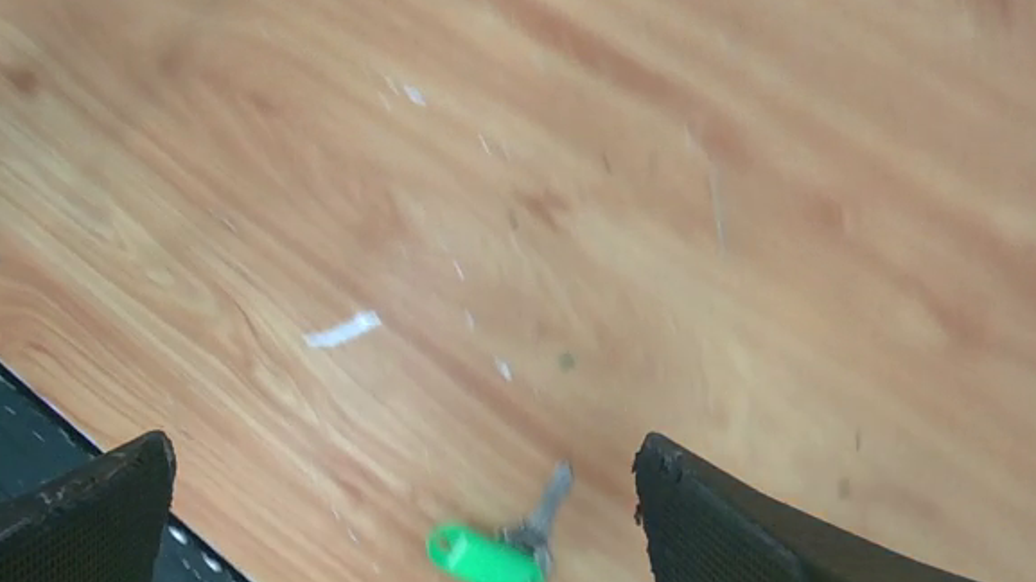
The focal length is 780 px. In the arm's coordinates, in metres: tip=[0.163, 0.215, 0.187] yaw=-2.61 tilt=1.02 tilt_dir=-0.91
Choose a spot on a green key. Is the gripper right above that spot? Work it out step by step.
Green key: pixel (485, 561)
Spot straight below the gripper: (504, 456)
Error right in the picture ≈ -0.006 m
Error up in the picture ≈ -0.040 m
Picture right, in the arm's axes = (cos(yaw), sin(yaw)) = (cos(-2.61), sin(-2.61)) = (-0.862, -0.507)
Picture up, in the arm's axes = (-sin(yaw), cos(yaw)) = (0.507, -0.862)
Move = error right * picture right + error up * picture up = -0.006 * (-0.862, -0.507) + (-0.040) * (0.507, -0.862) = (-0.015, 0.038) m
Target = tip + move = (0.163, 0.215) + (-0.015, 0.038) = (0.148, 0.253) m
Length of the move = sqrt((-0.015)^2 + 0.038^2) = 0.041 m
Lined up (within 0.02 m)? 0.041 >= 0.02, so no
